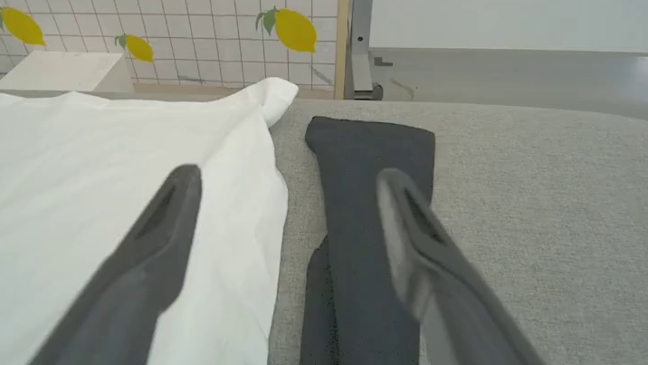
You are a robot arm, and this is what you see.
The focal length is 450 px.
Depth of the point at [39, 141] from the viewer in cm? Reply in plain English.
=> It's about 34.0 centimetres away.
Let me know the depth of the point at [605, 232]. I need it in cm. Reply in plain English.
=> That's 29.8 centimetres.
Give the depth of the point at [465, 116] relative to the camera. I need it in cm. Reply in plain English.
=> Close to 39.6 centimetres.
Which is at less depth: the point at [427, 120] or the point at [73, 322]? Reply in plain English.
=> That would be the point at [73, 322].
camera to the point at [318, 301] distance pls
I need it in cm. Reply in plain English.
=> It's about 24.4 centimetres away.
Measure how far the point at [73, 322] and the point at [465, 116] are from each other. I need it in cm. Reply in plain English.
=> About 37.5 centimetres, straight-line.
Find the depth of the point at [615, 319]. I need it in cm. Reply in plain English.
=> Close to 25.3 centimetres.
